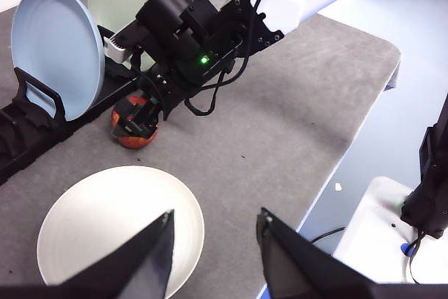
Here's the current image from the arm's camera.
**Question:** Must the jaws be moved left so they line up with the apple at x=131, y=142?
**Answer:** Yep

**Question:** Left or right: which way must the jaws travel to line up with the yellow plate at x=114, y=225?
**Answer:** To grasp the yellow plate at x=114, y=225, the jaws have to slide left.

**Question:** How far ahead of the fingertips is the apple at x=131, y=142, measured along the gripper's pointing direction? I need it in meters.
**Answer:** The axial distance from the jaws to the apple at x=131, y=142 is 0.386 m.

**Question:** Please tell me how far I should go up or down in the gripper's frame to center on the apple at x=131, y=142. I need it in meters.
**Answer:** The up/down offset of the apple at x=131, y=142 from the tool axis, in the tool frame, is 0.097 m down.

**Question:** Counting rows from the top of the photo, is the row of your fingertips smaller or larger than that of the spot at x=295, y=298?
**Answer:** The row number is smaller for the fingertips.

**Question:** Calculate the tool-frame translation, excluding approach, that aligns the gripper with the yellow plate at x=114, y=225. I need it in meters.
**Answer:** To center the yellow plate at x=114, y=225 on the tool axis, the gripper moves 0.137 m to the left and 0.178 m down.

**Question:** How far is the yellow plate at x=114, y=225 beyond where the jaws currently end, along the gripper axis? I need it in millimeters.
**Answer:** The approach-axis offset between the TCP and the yellow plate at x=114, y=225 is 281 mm.

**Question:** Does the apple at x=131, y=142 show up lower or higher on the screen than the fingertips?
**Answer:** In the photo, the apple at x=131, y=142 appears higher than the fingertips.

